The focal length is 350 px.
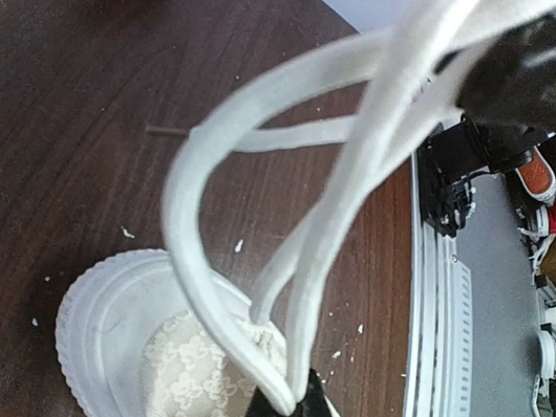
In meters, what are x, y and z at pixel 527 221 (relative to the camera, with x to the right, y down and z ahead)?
(0.528, 0.030, 0.621)

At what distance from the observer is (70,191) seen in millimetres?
160

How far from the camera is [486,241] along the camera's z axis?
466 mm

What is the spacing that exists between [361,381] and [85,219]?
215 millimetres

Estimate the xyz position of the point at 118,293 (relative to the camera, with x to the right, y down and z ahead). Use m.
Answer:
(-0.057, 0.031, 0.115)

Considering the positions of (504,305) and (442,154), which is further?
(504,305)

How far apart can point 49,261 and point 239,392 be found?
0.356 ft

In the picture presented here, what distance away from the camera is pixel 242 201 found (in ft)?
0.74

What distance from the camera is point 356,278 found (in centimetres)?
26.9

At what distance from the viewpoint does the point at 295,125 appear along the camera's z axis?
28.4cm

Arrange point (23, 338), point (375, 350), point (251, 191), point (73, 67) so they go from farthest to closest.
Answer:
point (375, 350) → point (251, 191) → point (73, 67) → point (23, 338)

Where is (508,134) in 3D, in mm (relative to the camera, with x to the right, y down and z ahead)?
(246, -78, 317)

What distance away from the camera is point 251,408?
72 mm

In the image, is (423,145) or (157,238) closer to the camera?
(157,238)

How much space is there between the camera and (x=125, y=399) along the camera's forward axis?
104mm

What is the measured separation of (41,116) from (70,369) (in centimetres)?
13.1

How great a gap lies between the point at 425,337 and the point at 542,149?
52.2 cm

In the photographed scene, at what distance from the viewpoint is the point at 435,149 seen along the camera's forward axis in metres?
0.40

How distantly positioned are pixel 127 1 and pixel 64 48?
2.81 inches

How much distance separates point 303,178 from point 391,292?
4.98 inches

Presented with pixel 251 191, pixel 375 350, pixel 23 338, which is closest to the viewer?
pixel 23 338

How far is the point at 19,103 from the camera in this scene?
0.15 meters

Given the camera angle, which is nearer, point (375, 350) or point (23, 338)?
point (23, 338)
